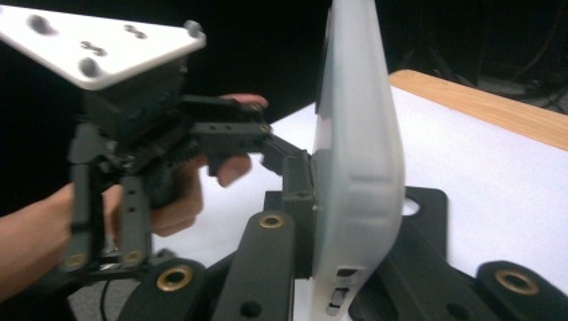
<question>distance camera the spot at pixel (501, 28)
Give it in centimetres. A rough figure will do. Leave out the unit.</question>
<answer>123</answer>
<question>Depth estimate for the spot at pixel (117, 277), please. Give it in centimetres. A rough figure will do. Leave out the unit.</question>
<answer>13</answer>
<question>What depth does the camera see the spot at pixel (146, 151) at in centimetres? A rough figure will do. Leave out the unit.</question>
<answer>16</answer>
<question>What's the range from the camera to the spot at pixel (418, 74) in centimetres? A rough figure will do. Leave out the unit.</question>
<answer>59</answer>
<question>Depth reading at the spot at pixel (180, 154) in centimetres? A rough figure will do. Leave out the unit.</question>
<answer>18</answer>
<question>How far from the spot at pixel (117, 277) is the spot at pixel (146, 151) in centimetres? A rough figure will do. Leave out the unit.</question>
<answer>7</answer>
<question>From the camera, how far is the spot at pixel (217, 257) in centimetres? A rough figure will do. Leave out the unit.</question>
<answer>35</answer>
